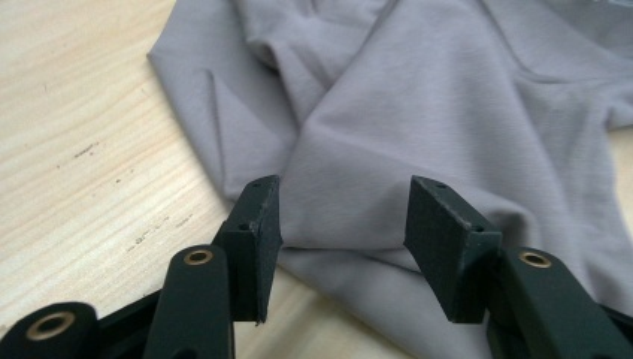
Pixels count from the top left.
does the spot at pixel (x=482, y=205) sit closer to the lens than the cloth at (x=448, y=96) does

Yes

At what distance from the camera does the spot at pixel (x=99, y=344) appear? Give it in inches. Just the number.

2.2

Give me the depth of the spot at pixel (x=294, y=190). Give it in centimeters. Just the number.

13.5

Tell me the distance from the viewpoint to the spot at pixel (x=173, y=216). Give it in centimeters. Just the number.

15.1

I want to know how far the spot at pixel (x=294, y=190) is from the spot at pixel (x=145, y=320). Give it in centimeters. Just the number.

7.9

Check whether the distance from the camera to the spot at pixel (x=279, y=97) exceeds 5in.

Yes

